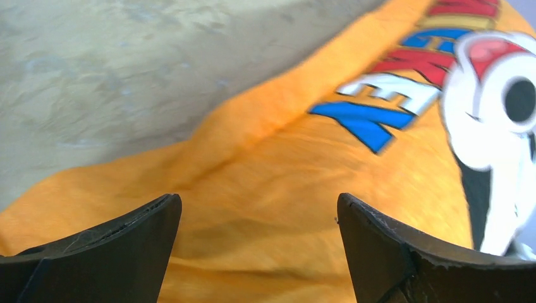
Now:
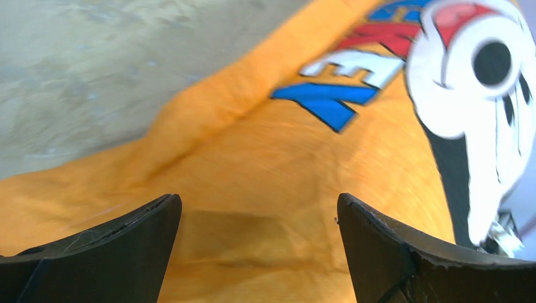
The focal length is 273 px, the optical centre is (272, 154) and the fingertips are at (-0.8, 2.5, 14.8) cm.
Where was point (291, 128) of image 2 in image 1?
[331, 145]
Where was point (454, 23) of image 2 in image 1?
[487, 58]
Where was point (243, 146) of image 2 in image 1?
[285, 158]
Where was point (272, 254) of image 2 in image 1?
[312, 267]
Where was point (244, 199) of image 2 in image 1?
[285, 209]
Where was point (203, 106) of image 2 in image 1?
[248, 115]
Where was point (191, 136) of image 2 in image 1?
[235, 144]
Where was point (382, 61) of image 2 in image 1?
[418, 88]
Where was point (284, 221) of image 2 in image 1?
[324, 235]
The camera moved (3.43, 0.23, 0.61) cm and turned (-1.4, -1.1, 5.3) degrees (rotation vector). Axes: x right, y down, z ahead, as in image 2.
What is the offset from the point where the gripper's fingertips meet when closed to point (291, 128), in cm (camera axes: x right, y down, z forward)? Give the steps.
Same point in image 1: (331, 145)
Lens distortion: small
With the camera's turn undone = (331, 145) rotated by (1.4, 1.1, -5.3) degrees = (335, 133)
Disparity in x = 335 - 291 = 44 px
Pixels from centre = 335 - 272 = 63 px
Depth = (focal length * move right - pixels from centre * move ahead) / disparity = (273 * 3.43 - 63 * 0.61) / 44 = (936.39 - 38.43) / 44 = 897.96 / 44 = 20.4 cm
Right of the camera = (x - centre x) * depth / focal length = (291 - 272) * 20.4 / 273 = 1.4 cm
Down from the camera = (y - centre y) * depth / focal length = (128 - 154) * 20.4 / 273 = -1.9 cm
Offset = (right, down, depth) - fingertips = (1.4, -1.9, 20.4) - (-0.8, 2.5, 14.8) = (2.2, -4.4, 5.6) cm
Would the fingertips close on that exact spot? no
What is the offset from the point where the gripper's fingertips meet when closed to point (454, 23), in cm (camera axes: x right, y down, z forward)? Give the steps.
Same point in image 1: (487, 58)
Lens distortion: small
With the camera's turn undone = (487, 58) rotated by (1.4, 1.1, -5.3) degrees = (487, 29)
Disparity in x = 487 - 454 = 33 px
Pixels from centre = 487 - 272 = 215 px
Depth = (focal length * move right - pixels from centre * move ahead) / disparity = (273 * 3.43 - 215 * 0.61) / 33 = (936.39 - 131.15) / 33 = 805.24 / 33 = 24.4 cm
Right of the camera ≈ 16.6 cm
Down from the camera ≈ -11.9 cm
Offset = (right, down, depth) - fingertips = (16.6, -11.9, 24.4) - (-0.8, 2.5, 14.8) = (17.4, -14.4, 9.6) cm
Would the fingertips close on that exact spot? no
